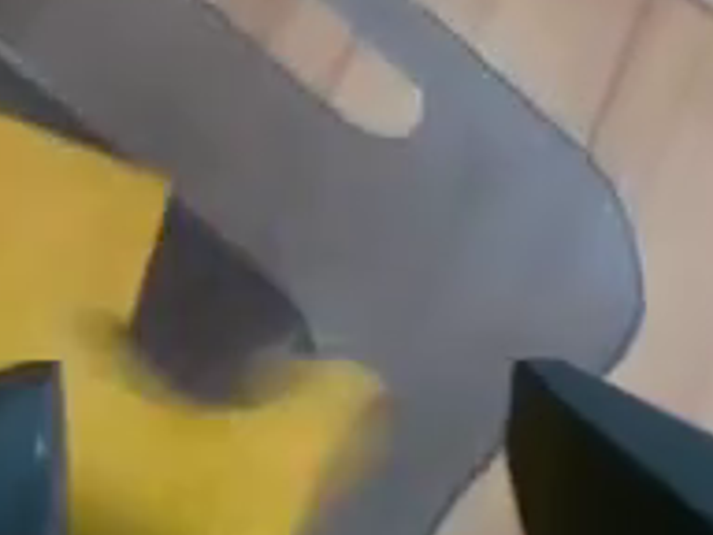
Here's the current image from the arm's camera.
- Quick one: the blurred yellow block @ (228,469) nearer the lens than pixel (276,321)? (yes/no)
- Yes.
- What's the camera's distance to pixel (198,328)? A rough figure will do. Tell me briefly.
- 0.24 m or so.
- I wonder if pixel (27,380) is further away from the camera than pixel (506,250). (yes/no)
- No.
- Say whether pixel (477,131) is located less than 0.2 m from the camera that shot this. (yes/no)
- No.
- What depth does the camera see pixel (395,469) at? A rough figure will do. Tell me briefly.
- Approximately 0.25 m.
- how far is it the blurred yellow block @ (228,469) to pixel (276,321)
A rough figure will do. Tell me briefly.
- I'd say 0.06 m.
